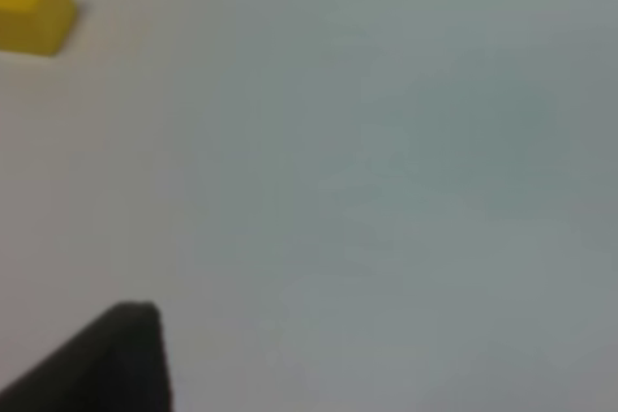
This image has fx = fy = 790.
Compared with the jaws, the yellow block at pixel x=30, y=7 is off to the left.
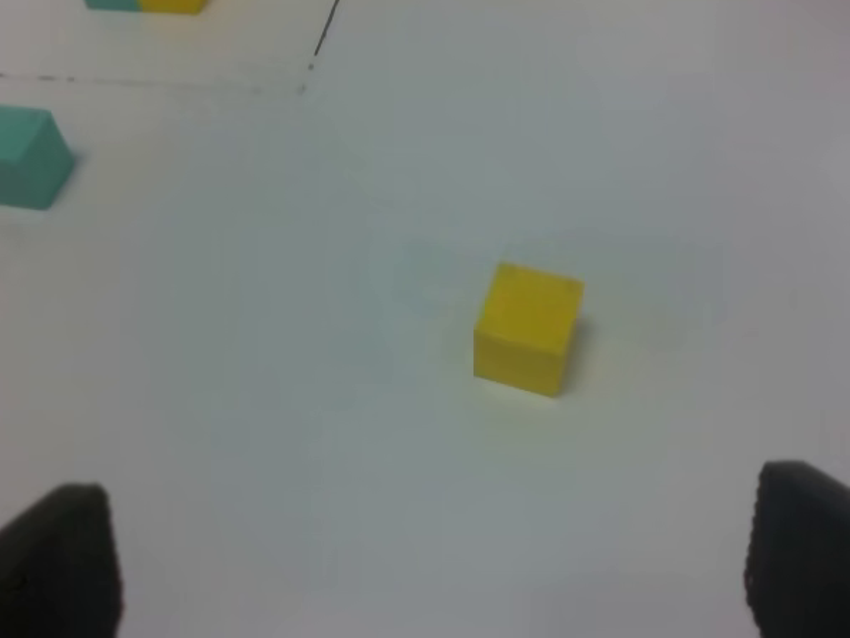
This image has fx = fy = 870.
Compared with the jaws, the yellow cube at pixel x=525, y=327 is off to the right.
